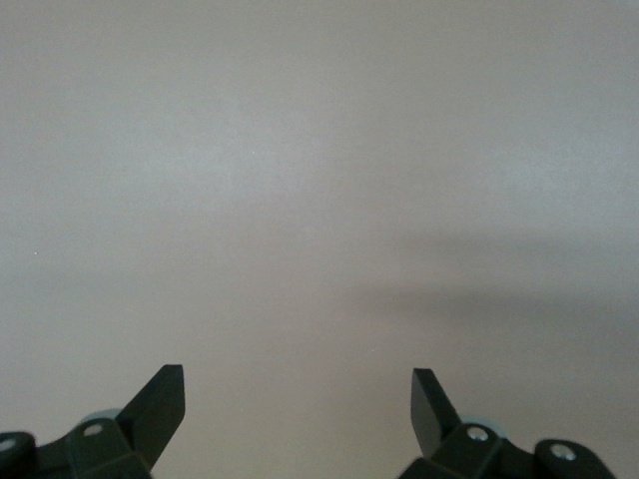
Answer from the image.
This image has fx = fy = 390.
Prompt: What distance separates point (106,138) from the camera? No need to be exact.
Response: 23in

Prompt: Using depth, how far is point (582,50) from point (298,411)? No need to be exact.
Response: 26in

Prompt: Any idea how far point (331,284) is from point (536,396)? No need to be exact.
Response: 14in

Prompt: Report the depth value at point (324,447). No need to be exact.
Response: 24in

